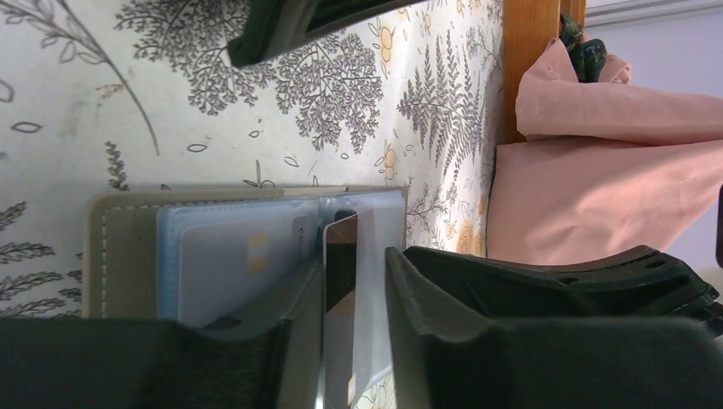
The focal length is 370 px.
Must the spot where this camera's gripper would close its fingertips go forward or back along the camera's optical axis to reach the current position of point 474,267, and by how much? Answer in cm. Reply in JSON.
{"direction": "forward", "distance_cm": 3.0}

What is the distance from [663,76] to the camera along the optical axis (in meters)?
0.62

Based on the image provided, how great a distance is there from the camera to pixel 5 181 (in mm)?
72

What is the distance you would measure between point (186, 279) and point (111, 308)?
0.02 meters

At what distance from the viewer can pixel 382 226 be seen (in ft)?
0.59

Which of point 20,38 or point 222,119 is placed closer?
point 20,38

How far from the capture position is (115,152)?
8.7 cm

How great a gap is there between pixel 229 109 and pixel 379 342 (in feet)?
0.42

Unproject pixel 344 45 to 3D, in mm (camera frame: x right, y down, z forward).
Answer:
(-8, -69, 155)

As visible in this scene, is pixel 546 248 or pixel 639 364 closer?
pixel 639 364

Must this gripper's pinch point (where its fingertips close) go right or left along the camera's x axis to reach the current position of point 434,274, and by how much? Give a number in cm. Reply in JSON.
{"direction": "right", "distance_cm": 3.9}

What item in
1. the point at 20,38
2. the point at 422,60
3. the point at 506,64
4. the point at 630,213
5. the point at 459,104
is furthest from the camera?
the point at 506,64

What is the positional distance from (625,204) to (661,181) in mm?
29

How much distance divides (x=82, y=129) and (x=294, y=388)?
73 mm

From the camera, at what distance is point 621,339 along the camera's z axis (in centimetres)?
3.3

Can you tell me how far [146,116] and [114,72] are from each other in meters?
0.01

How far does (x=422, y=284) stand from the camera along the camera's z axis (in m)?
0.10

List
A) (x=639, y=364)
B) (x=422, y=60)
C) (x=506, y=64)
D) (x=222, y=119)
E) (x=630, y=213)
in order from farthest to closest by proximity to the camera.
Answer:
1. (x=506, y=64)
2. (x=630, y=213)
3. (x=422, y=60)
4. (x=222, y=119)
5. (x=639, y=364)

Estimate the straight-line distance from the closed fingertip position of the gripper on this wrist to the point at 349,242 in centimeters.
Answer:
0.6

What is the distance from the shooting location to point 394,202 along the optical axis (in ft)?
0.64

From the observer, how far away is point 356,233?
15.5cm

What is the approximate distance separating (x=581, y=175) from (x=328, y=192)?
0.24m

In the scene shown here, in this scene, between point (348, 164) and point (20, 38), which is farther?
point (348, 164)

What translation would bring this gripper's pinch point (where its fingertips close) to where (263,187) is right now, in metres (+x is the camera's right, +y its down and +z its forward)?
(-0.032, -0.026, -0.023)

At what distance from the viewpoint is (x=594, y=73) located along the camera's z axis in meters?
0.35

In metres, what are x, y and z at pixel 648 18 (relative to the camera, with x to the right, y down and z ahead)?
(0.503, -0.336, 0.640)

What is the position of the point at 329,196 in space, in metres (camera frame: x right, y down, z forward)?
(-0.014, -0.005, 0.150)
